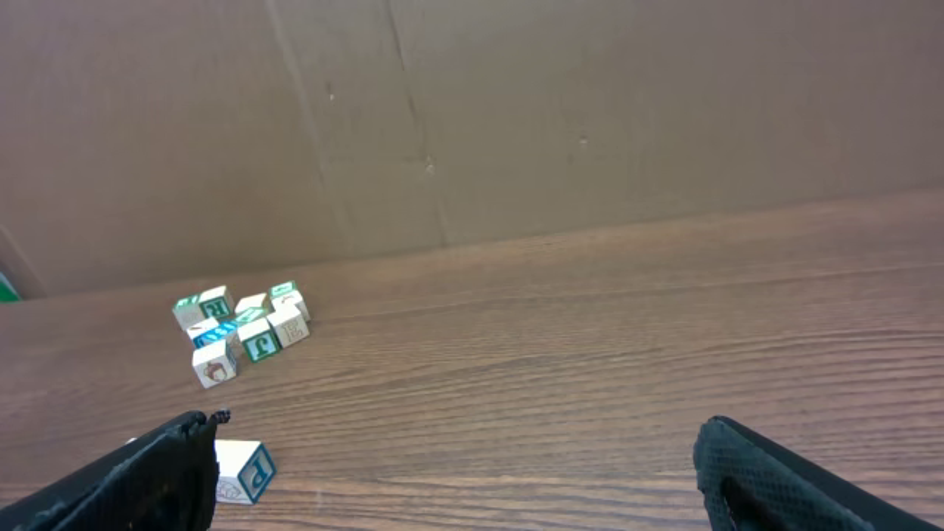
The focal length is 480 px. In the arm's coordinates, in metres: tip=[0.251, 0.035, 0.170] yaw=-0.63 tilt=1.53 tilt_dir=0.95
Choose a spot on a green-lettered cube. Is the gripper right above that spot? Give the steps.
Green-lettered cube: pixel (257, 334)
Going straight down, the gripper lands: below the image
Offset right in the image: about -0.252 m
Offset up in the image: about 0.326 m
Image right, in the arm's axes = (cos(yaw), sin(yaw)) = (cos(-0.63), sin(-0.63)) = (0.808, -0.589)
Image up, in the arm's axes = (-sin(yaw), cos(yaw)) = (0.589, 0.808)
Move = offset right * image right + offset up * image up = -0.252 * (0.808, -0.589) + 0.326 * (0.589, 0.808) = (-0.012, 0.412) m
Target = tip + move = (0.251, 0.035) + (-0.012, 0.412) = (0.239, 0.447) m
Length of the move = sqrt((-0.012)^2 + 0.412^2) = 0.412 m
Lined up (within 0.02 m)? 0.412 >= 0.02, so no
